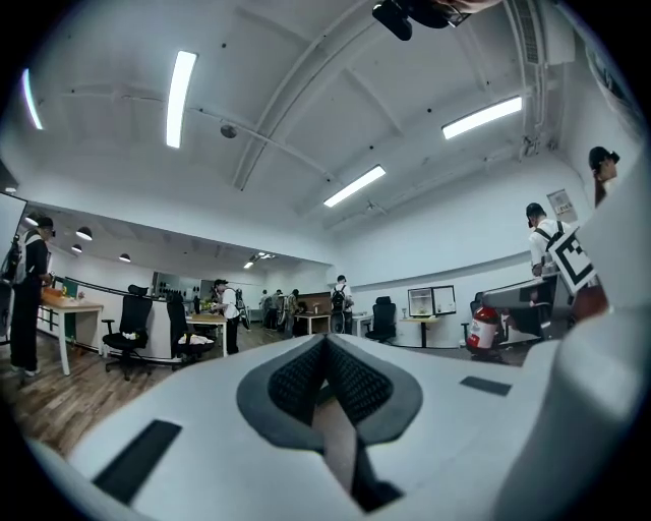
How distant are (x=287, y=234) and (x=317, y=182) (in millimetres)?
1334

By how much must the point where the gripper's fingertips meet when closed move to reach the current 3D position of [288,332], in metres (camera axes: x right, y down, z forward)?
(-1.126, 2.201, 4.324)

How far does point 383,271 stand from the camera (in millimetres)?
3260

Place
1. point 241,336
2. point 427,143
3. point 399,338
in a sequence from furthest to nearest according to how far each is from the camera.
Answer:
point 241,336 → point 399,338 → point 427,143

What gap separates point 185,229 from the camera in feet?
6.85

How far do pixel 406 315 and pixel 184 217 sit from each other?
4.49 metres

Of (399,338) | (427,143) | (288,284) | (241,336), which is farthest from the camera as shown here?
(288,284)

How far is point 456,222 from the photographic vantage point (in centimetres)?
223.7

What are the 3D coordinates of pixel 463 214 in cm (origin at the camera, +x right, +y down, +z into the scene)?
(249.3, -81.9, 214.1)

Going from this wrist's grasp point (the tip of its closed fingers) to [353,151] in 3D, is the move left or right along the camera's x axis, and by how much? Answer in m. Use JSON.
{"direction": "right", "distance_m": 0.475}

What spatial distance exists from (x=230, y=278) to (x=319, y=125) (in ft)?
16.61

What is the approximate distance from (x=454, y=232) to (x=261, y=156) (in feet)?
11.78

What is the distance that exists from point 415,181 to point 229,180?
386.2 cm

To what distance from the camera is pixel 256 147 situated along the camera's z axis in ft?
6.77

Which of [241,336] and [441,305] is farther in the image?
[241,336]

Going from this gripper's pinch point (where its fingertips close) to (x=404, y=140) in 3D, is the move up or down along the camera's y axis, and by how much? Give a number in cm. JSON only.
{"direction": "up", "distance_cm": 194.0}

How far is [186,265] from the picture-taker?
12.992ft

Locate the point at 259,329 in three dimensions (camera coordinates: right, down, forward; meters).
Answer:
(-2.529, 2.731, 5.463)

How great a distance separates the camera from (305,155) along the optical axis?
2.33 meters

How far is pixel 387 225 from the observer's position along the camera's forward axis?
3.32 metres

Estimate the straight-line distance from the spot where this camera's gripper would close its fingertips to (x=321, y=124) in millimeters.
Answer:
2640

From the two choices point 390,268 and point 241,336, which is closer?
point 390,268

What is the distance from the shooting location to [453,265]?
2243mm

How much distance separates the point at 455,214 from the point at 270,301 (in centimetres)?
580.7

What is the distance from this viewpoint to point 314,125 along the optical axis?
1.82m

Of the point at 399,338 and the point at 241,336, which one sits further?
the point at 241,336

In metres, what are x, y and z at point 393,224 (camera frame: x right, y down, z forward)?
(1.528, -0.788, 3.203)
